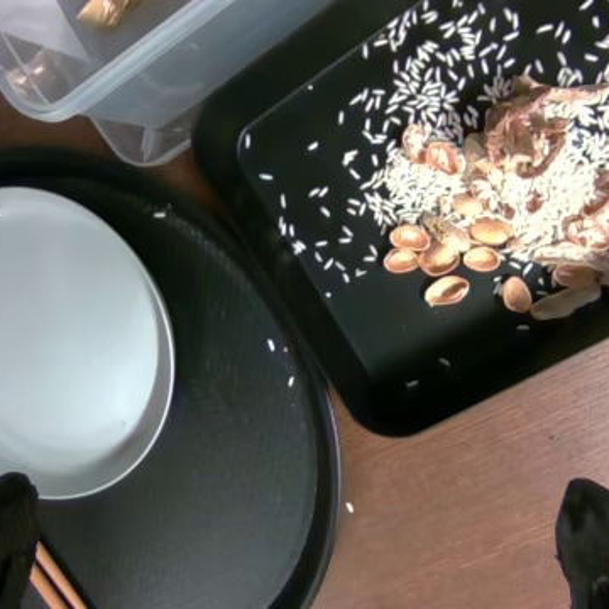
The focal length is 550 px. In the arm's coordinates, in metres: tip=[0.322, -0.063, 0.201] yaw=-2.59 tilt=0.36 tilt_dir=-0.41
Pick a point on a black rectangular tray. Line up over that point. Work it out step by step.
Black rectangular tray: pixel (418, 361)
Where the gripper would land: (377, 318)
Error right in the picture ≈ 0.023 m
Error up in the picture ≈ -0.022 m
Picture right, in the arm's axes = (cos(yaw), sin(yaw)) = (cos(-2.59), sin(-2.59)) = (-0.852, -0.524)
Picture up, in the arm's axes = (-sin(yaw), cos(yaw)) = (0.524, -0.852)
Move = error right · picture right + error up · picture up = 0.023 · (-0.852, -0.524) + (-0.022) · (0.524, -0.852) = (-0.031, 0.007) m
Target = tip + move = (0.322, -0.063) + (-0.031, 0.007) = (0.291, -0.056) m
Distance to move = √((-0.031)² + 0.007²) = 0.032 m
Lined up before moving (within 0.02 m)? 0.032 ≥ 0.02, so no
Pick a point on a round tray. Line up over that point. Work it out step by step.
Round tray: pixel (207, 533)
Where the gripper would land: (377, 318)
Error right in the picture ≈ -0.099 m
Error up in the picture ≈ -0.138 m
Picture right, in the arm's axes = (cos(yaw), sin(yaw)) = (cos(-2.59), sin(-2.59)) = (-0.852, -0.524)
Picture up, in the arm's axes = (-sin(yaw), cos(yaw)) = (0.524, -0.852)
Move = error right · picture right + error up · picture up = -0.099 · (-0.852, -0.524) + (-0.138) · (0.524, -0.852) = (0.012, 0.169) m
Target = tip + move = (0.322, -0.063) + (0.012, 0.169) = (0.334, 0.106) m
Distance to move = √(0.012² + 0.169²) = 0.169 m
Lined up before moving (within 0.02 m)? 0.169 ≥ 0.02, so no
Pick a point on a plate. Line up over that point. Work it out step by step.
Plate: pixel (34, 335)
Where the gripper would land: (377, 318)
Error right in the picture ≈ -0.210 m
Error up in the picture ≈ -0.020 m
Picture right, in the arm's axes = (cos(yaw), sin(yaw)) = (cos(-2.59), sin(-2.59)) = (-0.852, -0.524)
Picture up, in the arm's axes = (-sin(yaw), cos(yaw)) = (0.524, -0.852)
Move = error right · picture right + error up · picture up = -0.210 · (-0.852, -0.524) + (-0.020) · (0.524, -0.852) = (0.168, 0.127) m
Target = tip + move = (0.322, -0.063) + (0.168, 0.127) = (0.490, 0.064) m
Distance to move = √(0.168² + 0.127²) = 0.211 m
Lined up before moving (within 0.02 m)? 0.211 ≥ 0.02, so no
